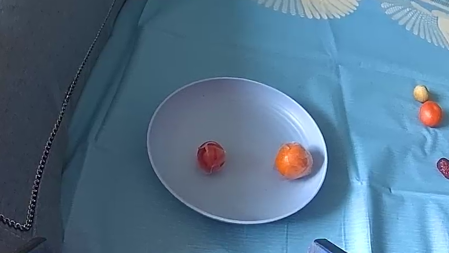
Which way should a virtual pan shift the view, left or right, so that the orange fruit at pixel column 293, row 160 drifts toward the edge?
Left.

If the frame were rotated by one half-turn, where would the orange fruit at pixel column 293, row 160 sit relative to the red fruit at pixel column 210, row 156, left or right?
Left.

